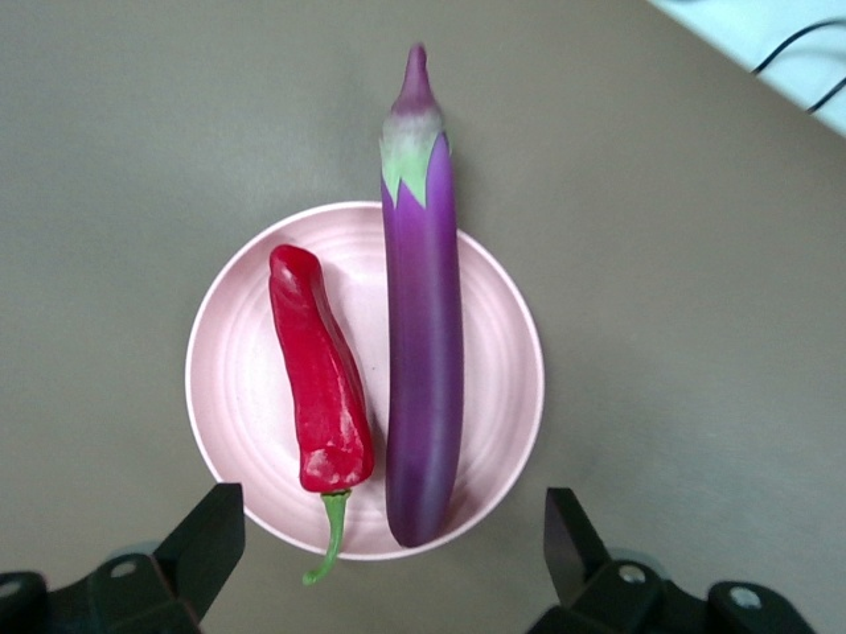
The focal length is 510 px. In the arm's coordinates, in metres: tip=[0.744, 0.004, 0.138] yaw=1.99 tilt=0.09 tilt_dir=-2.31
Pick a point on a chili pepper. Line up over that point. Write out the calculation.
Chili pepper: pixel (317, 382)
Spot straight below the gripper: (414, 445)
Gap right in the image ≈ -0.051 m
Gap up in the image ≈ 0.031 m
Image right, in the arm's axes = (cos(yaw), sin(yaw)) = (cos(1.99), sin(1.99)) = (-0.407, 0.913)
Image up, in the arm's axes = (-sin(yaw), cos(yaw)) = (-0.913, -0.407)
Move = gap right × image right + gap up × image up = -0.051 × (-0.407, 0.913) + 0.031 × (-0.913, -0.407) = (-0.008, -0.059) m
Target = tip + move = (0.744, 0.004) + (-0.008, -0.059) = (0.736, -0.055) m
Distance to move = √((-0.008)² + (-0.059)²) = 0.060 m
Lined up before moving (within 0.02 m)? 0.060 ≥ 0.02, so no
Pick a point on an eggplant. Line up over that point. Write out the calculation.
Eggplant: pixel (423, 355)
Spot straight below the gripper: (414, 445)
Gap right in the image ≈ 0.006 m
Gap up in the image ≈ 0.045 m
Image right, in the arm's axes = (cos(yaw), sin(yaw)) = (cos(1.99), sin(1.99)) = (-0.407, 0.913)
Image up, in the arm's axes = (-sin(yaw), cos(yaw)) = (-0.913, -0.407)
Move = gap right × image right + gap up × image up = 0.006 × (-0.407, 0.913) + 0.045 × (-0.913, -0.407) = (-0.044, -0.013) m
Target = tip + move = (0.744, 0.004) + (-0.044, -0.013) = (0.700, -0.009) m
Distance to move = √((-0.044)² + (-0.013)²) = 0.046 m
Lined up before moving (within 0.02 m)? 0.046 ≥ 0.02, so no
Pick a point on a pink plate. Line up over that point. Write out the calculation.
Pink plate: pixel (237, 382)
Spot straight below the gripper: (414, 445)
Gap right in the image ≈ -0.108 m
Gap up in the image ≈ 0.028 m
Image right, in the arm's axes = (cos(yaw), sin(yaw)) = (cos(1.99), sin(1.99)) = (-0.407, 0.913)
Image up, in the arm's axes = (-sin(yaw), cos(yaw)) = (-0.913, -0.407)
Move = gap right × image right + gap up × image up = -0.108 × (-0.407, 0.913) + 0.028 × (-0.913, -0.407) = (0.018, -0.110) m
Target = tip + move = (0.744, 0.004) + (0.018, -0.110) = (0.762, -0.106) m
Distance to move = √(0.018² + (-0.110)²) = 0.111 m
Lined up before moving (within 0.02 m)? 0.111 ≥ 0.02, so no
